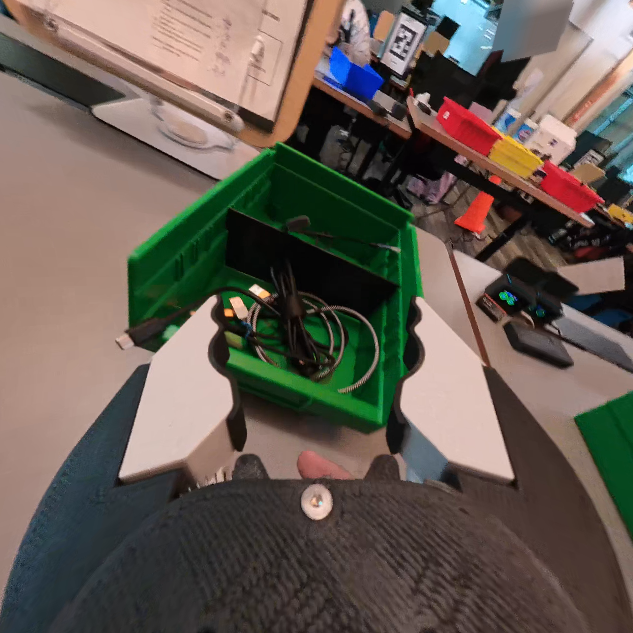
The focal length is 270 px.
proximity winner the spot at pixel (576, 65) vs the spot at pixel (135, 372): spot at pixel (135, 372)
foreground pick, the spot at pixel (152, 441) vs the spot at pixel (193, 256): spot at pixel (152, 441)
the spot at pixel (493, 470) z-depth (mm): 58
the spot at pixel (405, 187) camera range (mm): 3079
